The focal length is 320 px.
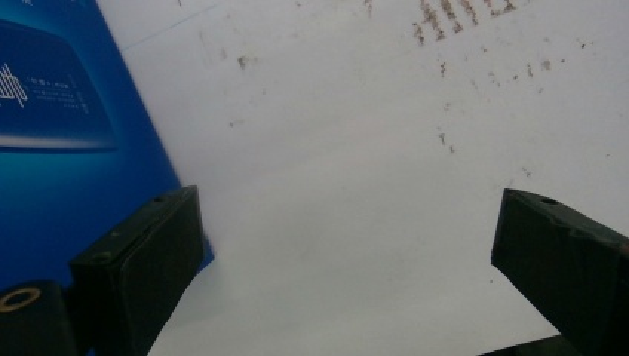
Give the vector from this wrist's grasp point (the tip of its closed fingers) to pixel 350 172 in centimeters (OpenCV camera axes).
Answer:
(1.5, -1.1, 11.1)

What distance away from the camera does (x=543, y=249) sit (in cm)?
7.5

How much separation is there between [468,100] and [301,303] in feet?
0.611

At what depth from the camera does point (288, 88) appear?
219mm

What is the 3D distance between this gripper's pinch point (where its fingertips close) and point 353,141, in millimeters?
114

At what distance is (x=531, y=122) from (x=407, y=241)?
113mm

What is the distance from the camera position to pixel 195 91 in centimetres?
22.6

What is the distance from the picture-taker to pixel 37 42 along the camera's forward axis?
0.160 meters

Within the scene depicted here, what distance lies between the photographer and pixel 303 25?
0.212 metres

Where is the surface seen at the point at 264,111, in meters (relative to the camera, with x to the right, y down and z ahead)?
(-0.035, -0.046, 0.224)

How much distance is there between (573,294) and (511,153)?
16.8 cm

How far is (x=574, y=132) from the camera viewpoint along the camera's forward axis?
20.6cm

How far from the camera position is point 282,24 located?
213 mm

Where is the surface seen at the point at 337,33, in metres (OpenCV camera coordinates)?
(0.015, -0.095, 0.210)

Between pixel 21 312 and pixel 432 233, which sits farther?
pixel 432 233

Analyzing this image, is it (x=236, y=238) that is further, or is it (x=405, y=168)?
(x=236, y=238)

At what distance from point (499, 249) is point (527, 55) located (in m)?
0.168

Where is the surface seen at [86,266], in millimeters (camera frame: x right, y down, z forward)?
(-41, 16, 58)

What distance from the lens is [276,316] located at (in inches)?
9.79

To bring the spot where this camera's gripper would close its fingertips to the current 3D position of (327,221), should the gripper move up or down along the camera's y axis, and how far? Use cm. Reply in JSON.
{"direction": "down", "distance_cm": 2.4}

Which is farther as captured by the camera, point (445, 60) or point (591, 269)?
point (445, 60)

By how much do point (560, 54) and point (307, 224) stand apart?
19.7 cm

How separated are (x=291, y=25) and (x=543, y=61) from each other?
16.2 centimetres

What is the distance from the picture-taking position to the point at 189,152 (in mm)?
234

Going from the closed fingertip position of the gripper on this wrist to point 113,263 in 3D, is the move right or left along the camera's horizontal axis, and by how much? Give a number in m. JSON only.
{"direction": "left", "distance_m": 0.047}
